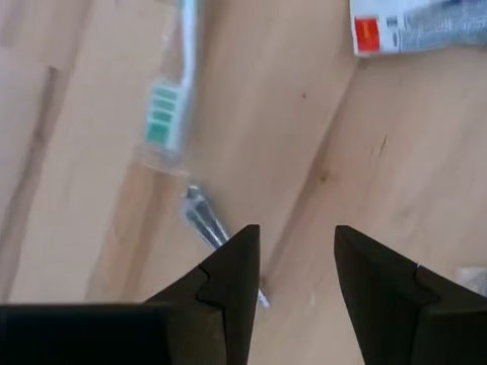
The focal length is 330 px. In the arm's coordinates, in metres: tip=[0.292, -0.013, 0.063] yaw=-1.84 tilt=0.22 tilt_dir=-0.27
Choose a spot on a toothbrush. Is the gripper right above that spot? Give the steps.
Toothbrush: at (172, 95)
Spot straight below the gripper: (288, 204)
Gap right in the picture ≈ -0.057 m
Gap up in the picture ≈ 0.058 m
Picture right, in the arm's axes = (cos(yaw), sin(yaw)) = (cos(-1.84), sin(-1.84)) = (-0.266, -0.964)
Picture up, in the arm's axes = (-sin(yaw), cos(yaw)) = (0.964, -0.266)
Move = gap right × picture right + gap up × picture up = -0.057 × (-0.266, -0.964) + 0.058 × (0.964, -0.266) = (0.071, 0.040) m
Target = tip + move = (0.292, -0.013) + (0.071, 0.040) = (0.363, 0.027) m
Length of the move = √(0.071² + 0.040²) = 0.081 m
Lined up (within 0.02 m)? 0.081 ≥ 0.02, so no
